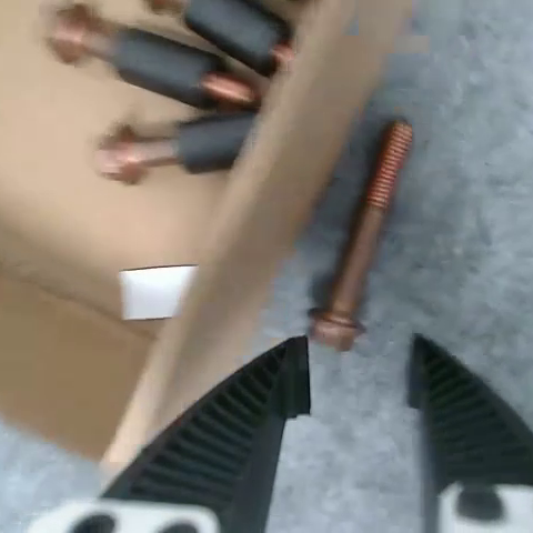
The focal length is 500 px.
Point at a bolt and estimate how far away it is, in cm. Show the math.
Position in the image: (362, 240)
Opposite edges: (330, 346), (392, 122)
Span in pixels = sqrt((392 - 330)**2 + (346 - 122)**2) = 232 px
Real span ~ 7.4 cm
Depth = focal length * real span / span in pixels = 500 * 7.4 / 232 = 15.9 cm
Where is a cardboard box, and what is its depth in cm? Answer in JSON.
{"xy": [264, 221], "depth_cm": 12.6}
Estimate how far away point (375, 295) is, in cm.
17.1
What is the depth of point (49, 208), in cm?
18.8
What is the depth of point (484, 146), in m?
0.161
